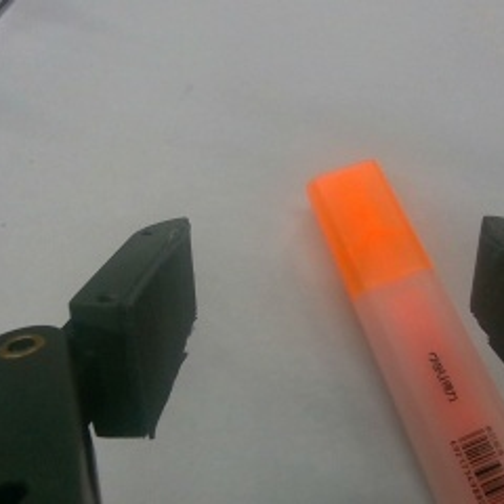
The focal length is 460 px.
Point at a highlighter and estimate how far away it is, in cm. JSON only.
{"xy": [393, 284], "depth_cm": 12.3}
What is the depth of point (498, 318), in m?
0.09
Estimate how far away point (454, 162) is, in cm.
15.9
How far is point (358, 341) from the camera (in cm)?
13.2
